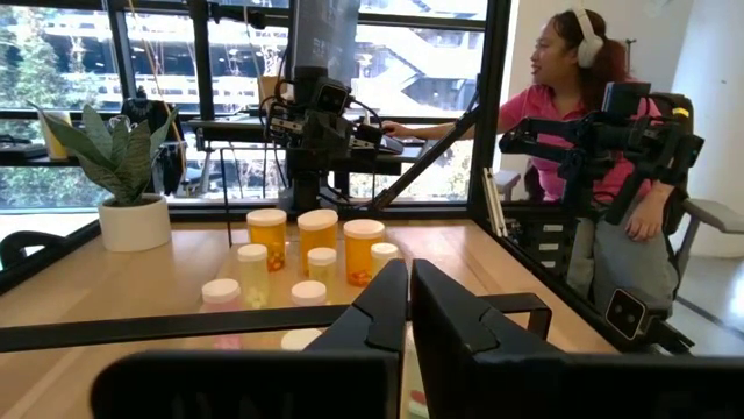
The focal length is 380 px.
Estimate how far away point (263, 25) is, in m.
1.198
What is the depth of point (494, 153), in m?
0.774
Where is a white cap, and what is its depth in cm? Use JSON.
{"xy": [221, 291], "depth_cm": 28.0}
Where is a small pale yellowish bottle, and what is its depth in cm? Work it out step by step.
Pixel: (254, 251)
Edges: (239, 277), (267, 276)
Span in the image = sqrt((267 - 239)^2 + (277 - 276)^2) = 28 px
Physical span ≈ 2.6 cm
Distance from the camera = focal length * physical span / span in the image = 380 * 2.6 / 28 = 35.3 cm
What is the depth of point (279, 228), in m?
0.443
